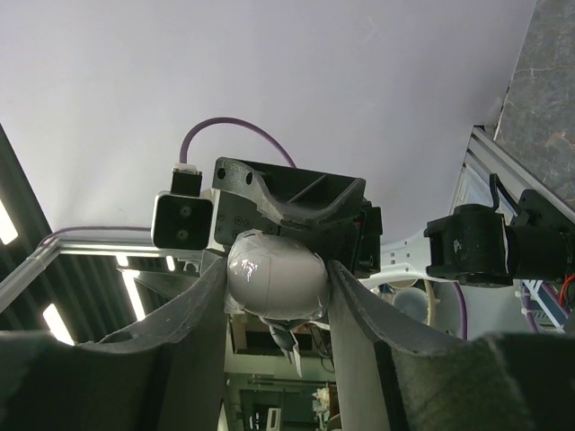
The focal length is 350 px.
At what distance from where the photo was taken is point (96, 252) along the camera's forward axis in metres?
0.837

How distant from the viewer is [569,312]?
39.9cm

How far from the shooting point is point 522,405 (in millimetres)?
30

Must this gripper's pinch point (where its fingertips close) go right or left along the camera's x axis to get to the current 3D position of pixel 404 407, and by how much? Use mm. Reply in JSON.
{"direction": "right", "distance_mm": 21}

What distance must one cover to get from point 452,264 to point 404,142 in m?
0.348

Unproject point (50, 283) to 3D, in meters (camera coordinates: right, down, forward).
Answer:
(-1.621, 0.462, 2.395)

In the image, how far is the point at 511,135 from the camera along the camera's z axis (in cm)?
51.8

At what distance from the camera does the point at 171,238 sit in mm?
263

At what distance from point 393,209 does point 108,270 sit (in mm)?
2918

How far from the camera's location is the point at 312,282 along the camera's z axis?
127 millimetres

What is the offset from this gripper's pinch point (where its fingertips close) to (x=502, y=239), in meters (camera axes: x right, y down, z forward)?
(0.233, 0.004, 0.222)

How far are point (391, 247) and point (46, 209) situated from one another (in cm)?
77.5

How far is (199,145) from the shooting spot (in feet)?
2.283

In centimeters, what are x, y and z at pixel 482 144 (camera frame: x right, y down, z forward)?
(34.2, -12.5, 60.4)

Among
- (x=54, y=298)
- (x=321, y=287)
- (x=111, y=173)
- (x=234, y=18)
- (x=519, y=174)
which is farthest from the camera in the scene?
(x=54, y=298)

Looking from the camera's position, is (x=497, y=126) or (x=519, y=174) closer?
(x=519, y=174)

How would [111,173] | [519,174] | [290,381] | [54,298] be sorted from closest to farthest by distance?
[519,174]
[111,173]
[54,298]
[290,381]

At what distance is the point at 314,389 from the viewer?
4071mm

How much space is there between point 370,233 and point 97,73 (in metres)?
0.572

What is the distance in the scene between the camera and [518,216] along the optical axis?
470mm

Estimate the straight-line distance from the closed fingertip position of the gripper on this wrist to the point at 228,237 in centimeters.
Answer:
10.4

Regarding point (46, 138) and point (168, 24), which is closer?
point (168, 24)

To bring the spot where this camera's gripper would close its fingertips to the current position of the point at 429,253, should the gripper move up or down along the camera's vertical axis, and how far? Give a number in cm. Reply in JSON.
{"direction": "down", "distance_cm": 2.4}

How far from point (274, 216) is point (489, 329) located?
1.826ft

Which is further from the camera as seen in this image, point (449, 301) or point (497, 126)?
point (449, 301)

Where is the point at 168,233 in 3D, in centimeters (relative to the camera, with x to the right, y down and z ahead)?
(-8.8, 1.3, 26.2)

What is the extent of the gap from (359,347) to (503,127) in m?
0.591
